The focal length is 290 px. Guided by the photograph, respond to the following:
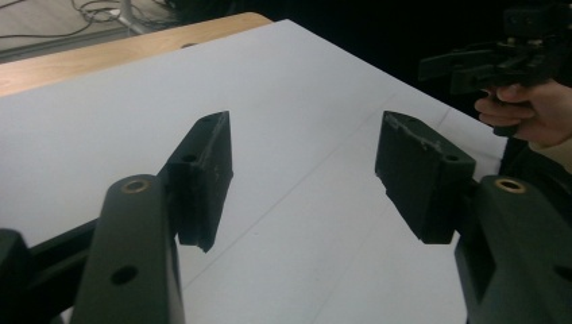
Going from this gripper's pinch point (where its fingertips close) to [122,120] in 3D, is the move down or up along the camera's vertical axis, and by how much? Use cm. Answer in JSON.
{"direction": "up", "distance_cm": 4.9}

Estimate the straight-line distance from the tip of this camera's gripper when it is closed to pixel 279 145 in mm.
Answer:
257

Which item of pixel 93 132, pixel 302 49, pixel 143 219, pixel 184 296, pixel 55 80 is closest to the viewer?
pixel 143 219

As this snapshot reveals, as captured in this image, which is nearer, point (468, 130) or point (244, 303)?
point (244, 303)

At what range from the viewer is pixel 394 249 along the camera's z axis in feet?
0.986

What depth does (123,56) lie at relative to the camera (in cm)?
45.6

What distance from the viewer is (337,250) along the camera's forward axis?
0.929 ft

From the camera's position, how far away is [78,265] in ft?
0.208

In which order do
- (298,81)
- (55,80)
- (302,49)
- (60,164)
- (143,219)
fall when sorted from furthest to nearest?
(302,49)
(298,81)
(55,80)
(60,164)
(143,219)

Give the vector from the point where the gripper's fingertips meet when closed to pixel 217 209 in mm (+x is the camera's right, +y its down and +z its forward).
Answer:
(-31, 13, -22)

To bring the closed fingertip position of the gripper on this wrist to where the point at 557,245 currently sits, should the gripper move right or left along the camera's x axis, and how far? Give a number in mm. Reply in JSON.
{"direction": "right", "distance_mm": 41}

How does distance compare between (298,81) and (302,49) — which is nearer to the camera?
(298,81)

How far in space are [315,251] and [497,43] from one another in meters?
0.325

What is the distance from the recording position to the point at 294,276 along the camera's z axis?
25.5 cm

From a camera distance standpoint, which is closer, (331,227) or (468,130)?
(331,227)

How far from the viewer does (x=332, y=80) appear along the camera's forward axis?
1.691 feet

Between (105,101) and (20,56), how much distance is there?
150.1 cm

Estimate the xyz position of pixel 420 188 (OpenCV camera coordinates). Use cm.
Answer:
(3.9, 0.8, 8.5)

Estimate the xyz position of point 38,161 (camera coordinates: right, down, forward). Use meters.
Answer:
(-0.232, -0.001, 0.272)

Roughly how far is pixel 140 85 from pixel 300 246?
0.958ft

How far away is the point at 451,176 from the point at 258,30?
1.911ft

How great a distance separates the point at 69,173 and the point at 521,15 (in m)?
0.490

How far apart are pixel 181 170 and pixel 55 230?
0.229 m

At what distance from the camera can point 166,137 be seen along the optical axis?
331 millimetres

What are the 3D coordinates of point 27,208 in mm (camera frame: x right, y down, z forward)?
(-214, 39, 240)

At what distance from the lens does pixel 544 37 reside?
0.303m

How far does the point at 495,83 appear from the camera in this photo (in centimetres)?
28.8
